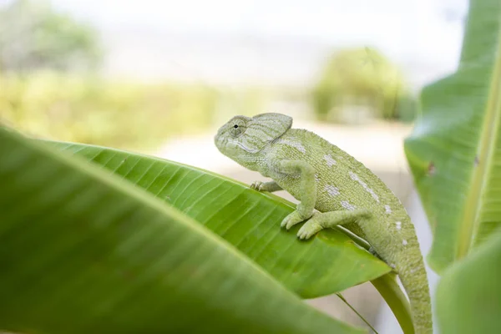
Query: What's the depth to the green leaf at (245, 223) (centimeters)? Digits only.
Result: 27.3
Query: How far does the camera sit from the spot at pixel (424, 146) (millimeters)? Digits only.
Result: 375
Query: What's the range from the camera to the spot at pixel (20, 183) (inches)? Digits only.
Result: 7.3
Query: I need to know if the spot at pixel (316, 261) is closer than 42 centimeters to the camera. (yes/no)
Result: Yes
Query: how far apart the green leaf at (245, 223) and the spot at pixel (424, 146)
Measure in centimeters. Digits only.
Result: 15.2
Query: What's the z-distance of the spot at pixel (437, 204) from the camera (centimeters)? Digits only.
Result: 36.9
